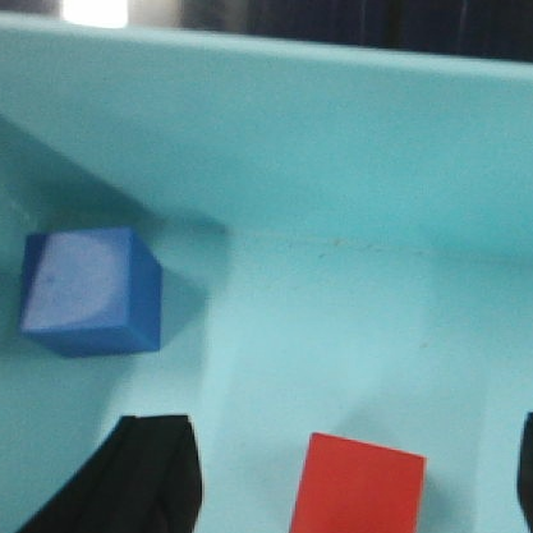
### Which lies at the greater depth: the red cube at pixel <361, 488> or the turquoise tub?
The turquoise tub, I'd say.

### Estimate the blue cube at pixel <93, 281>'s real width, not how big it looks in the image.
I'd put it at 4.7 cm.

